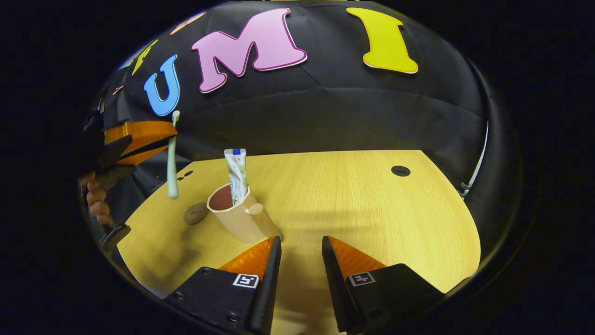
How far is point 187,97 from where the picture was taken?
1.260 ft

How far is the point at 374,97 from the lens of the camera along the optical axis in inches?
13.13

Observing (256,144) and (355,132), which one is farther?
(256,144)

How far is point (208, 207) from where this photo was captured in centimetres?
19.9

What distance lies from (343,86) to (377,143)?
239 millimetres

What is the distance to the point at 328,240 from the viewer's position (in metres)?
0.132

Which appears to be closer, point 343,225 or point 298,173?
point 343,225

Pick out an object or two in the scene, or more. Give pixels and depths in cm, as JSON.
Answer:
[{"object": "desktop", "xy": [353, 204], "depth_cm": 27.8}, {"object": "stubby side handle", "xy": [261, 219], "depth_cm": 18.4}]

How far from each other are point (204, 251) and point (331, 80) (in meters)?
0.542

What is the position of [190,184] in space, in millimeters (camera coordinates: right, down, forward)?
(-422, 61, 474)

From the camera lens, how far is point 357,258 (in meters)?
0.093

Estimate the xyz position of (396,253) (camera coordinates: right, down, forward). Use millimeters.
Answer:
(151, 142, 158)

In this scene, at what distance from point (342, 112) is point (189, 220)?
545mm

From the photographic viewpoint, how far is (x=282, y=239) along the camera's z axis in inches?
9.13

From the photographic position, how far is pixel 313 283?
15.1 cm

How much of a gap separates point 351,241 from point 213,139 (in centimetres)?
63.8

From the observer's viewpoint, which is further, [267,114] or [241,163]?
[267,114]

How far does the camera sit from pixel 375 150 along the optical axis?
466 mm
